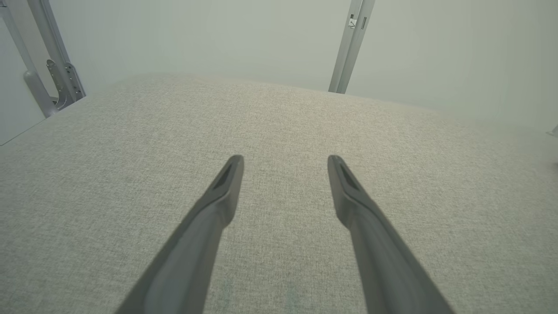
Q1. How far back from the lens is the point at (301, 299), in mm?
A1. 152 millimeters

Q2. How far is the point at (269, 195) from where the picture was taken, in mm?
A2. 212 millimeters

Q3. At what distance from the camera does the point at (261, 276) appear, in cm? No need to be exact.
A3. 16 centimeters

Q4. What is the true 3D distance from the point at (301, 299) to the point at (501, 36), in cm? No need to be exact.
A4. 98 centimeters

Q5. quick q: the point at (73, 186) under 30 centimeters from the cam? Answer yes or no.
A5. yes

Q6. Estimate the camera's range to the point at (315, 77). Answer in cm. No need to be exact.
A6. 76 centimeters

